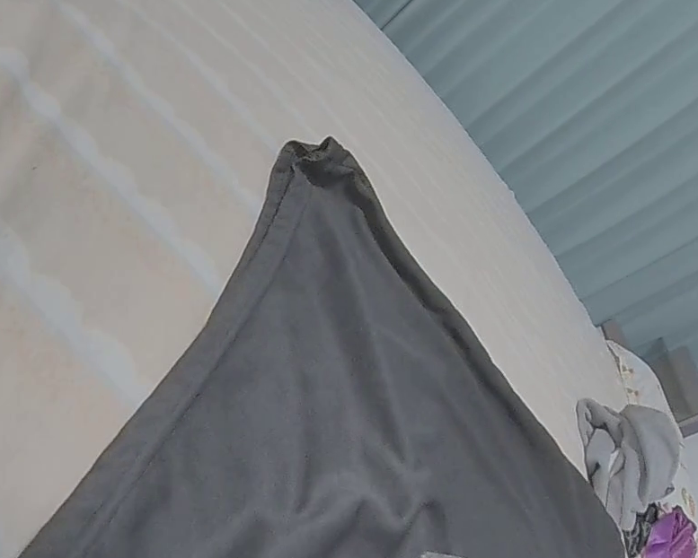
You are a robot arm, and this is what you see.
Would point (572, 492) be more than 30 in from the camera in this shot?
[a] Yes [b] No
[b]

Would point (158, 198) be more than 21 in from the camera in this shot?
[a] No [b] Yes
[a]

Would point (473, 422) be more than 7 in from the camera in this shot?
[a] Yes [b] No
[a]

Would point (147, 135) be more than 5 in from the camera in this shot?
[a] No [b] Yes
[b]

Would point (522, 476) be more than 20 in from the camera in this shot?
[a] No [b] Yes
[a]

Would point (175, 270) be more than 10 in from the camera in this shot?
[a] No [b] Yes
[a]

